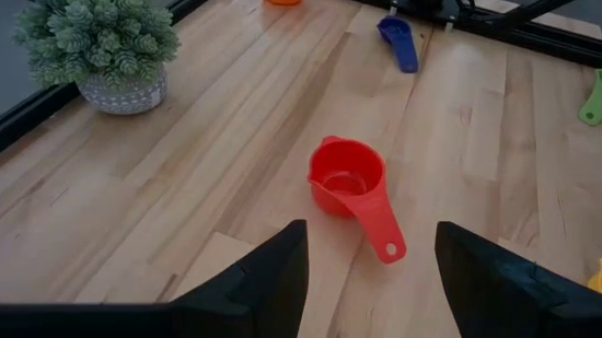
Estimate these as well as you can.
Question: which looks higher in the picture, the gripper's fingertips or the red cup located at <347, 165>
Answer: the red cup located at <347, 165>

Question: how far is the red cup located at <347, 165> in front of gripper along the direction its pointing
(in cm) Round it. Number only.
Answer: 28

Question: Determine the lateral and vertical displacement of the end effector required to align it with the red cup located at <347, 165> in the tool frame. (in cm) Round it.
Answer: left by 1, down by 7

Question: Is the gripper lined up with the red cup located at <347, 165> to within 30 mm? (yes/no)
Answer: no

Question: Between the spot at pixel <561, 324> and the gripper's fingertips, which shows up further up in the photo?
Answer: the gripper's fingertips

